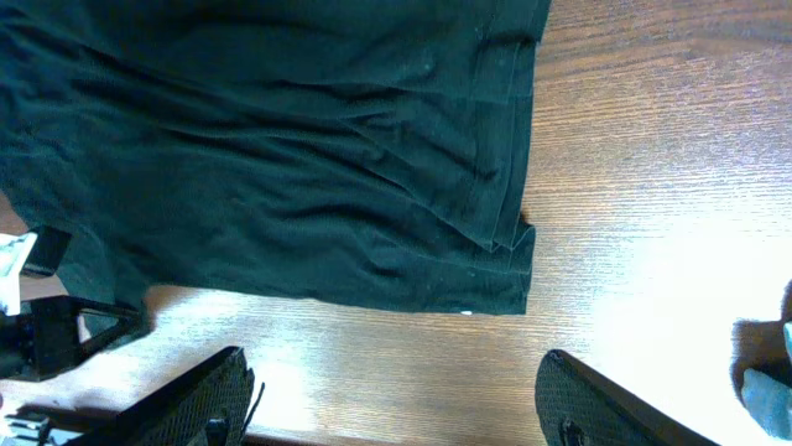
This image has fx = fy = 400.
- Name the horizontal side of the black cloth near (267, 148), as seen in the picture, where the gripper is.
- Right.
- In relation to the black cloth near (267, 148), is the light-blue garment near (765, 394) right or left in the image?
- Right.
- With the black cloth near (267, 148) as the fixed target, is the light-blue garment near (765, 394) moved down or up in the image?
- Up.
